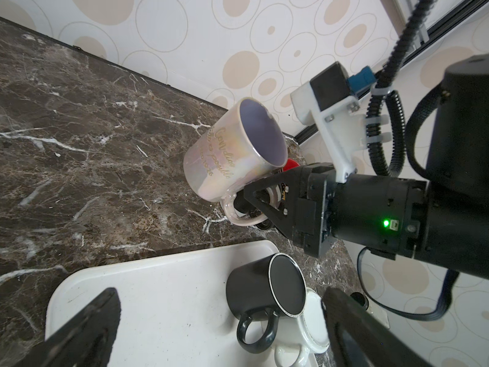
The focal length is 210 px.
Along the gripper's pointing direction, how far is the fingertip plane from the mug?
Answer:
15.2 centimeters
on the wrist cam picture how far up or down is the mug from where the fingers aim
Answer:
up: 0.9 centimeters
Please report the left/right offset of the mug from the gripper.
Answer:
right: 0.8 centimeters
